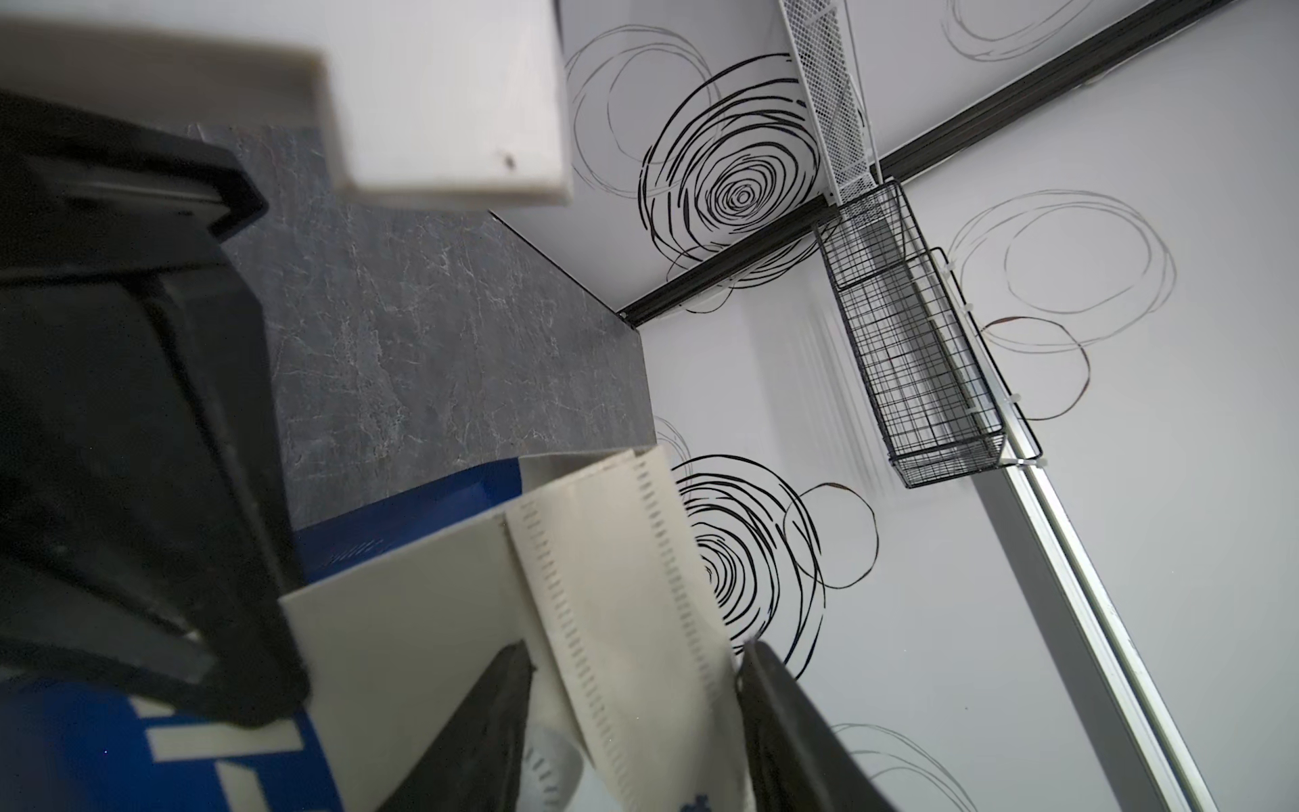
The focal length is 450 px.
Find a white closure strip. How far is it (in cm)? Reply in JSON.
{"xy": [629, 613], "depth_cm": 8.6}
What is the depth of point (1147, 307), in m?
0.48
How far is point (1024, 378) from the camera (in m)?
0.52
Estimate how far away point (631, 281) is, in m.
0.77
